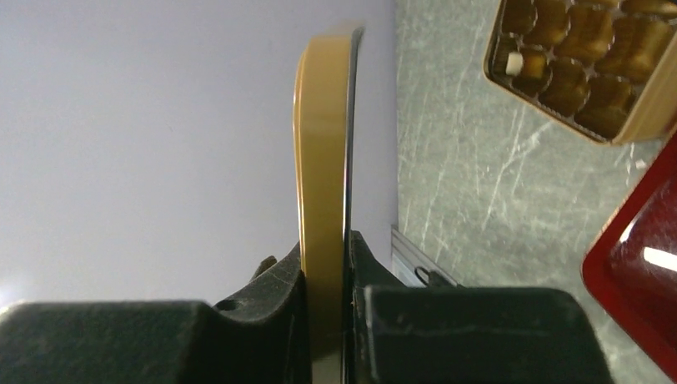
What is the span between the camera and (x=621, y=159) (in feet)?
1.03

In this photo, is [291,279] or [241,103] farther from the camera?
[241,103]

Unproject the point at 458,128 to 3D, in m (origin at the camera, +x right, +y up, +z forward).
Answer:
(0.187, 0.098, 0.554)

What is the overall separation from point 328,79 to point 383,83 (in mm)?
717

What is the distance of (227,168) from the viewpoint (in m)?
0.73

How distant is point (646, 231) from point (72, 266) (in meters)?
0.88

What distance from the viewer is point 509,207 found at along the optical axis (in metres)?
0.47

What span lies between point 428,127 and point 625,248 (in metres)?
0.39

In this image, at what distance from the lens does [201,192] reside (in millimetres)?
731

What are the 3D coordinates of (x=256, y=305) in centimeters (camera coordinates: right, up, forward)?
(-1.7, -2.3, 7.5)

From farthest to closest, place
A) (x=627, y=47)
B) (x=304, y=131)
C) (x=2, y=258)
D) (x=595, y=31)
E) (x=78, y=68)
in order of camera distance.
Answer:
(x=2, y=258) → (x=78, y=68) → (x=595, y=31) → (x=627, y=47) → (x=304, y=131)

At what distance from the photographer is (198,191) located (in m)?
0.73

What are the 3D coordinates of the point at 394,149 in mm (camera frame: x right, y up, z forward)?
(127, 94, 809)

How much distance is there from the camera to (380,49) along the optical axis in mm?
748

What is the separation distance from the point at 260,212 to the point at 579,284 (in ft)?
1.91

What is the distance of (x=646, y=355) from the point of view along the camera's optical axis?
31.3 cm

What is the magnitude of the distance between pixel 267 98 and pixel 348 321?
67.0 centimetres

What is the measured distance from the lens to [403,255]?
818mm

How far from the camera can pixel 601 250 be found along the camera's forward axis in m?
0.33

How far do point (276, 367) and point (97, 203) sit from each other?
76.8cm

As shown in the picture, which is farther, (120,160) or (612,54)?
(120,160)

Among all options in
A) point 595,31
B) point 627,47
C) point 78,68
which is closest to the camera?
point 627,47

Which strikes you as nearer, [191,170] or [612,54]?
[612,54]
